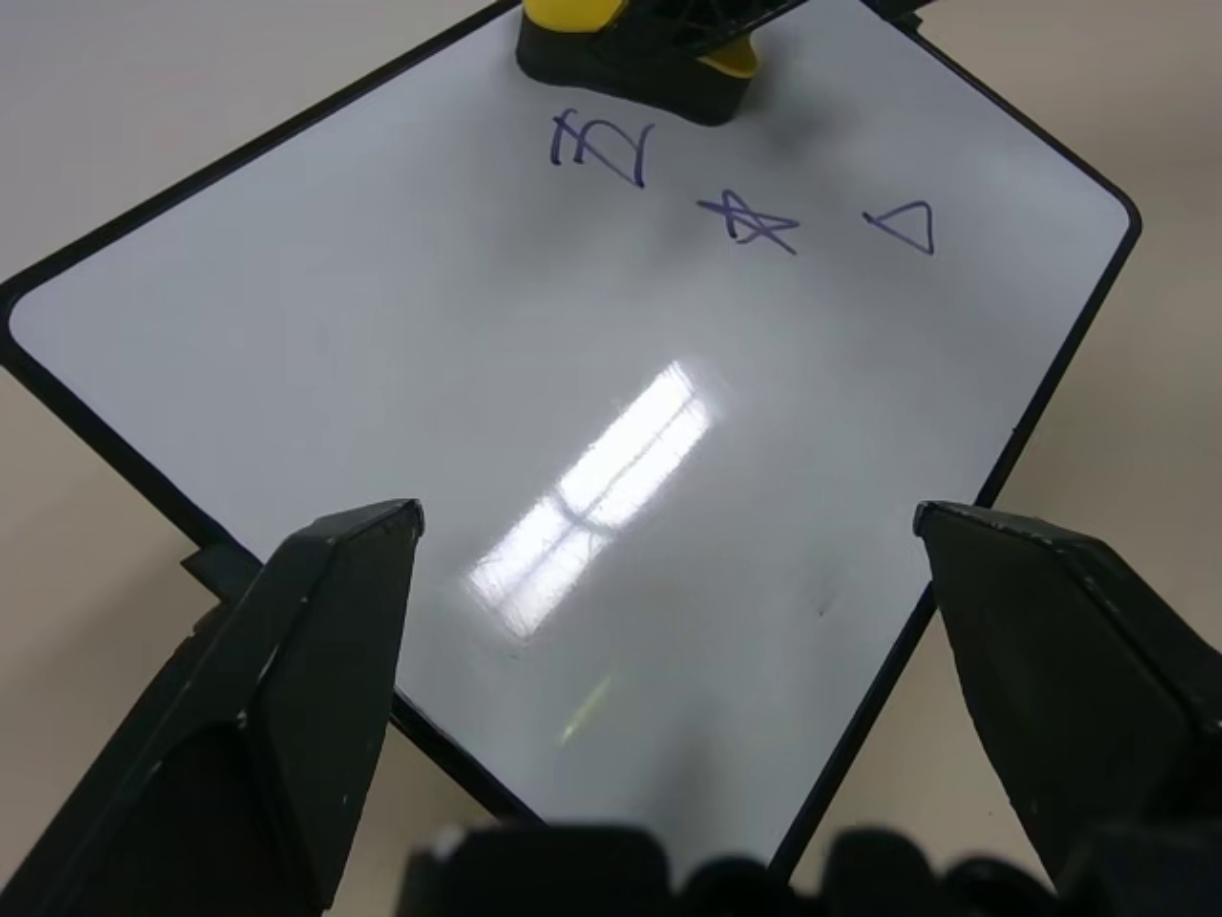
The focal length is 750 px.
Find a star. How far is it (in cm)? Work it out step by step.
Position in the image: (760, 224)
Edges: (700, 201), (779, 237)
Span in pixels = √((779 − 700)² + (237 − 201)²) = 87 px
Actual span ≈ 2.5 cm
Depth = focal length × actual span ÷ span in pixels = 750 × 2.5 ÷ 87 = 21.6 cm
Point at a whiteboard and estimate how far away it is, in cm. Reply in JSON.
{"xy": [669, 362], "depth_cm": 18.9}
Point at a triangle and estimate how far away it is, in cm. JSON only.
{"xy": [909, 224], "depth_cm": 23.3}
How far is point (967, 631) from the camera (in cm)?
9.2
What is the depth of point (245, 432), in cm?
14.7
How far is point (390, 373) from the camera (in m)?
0.164
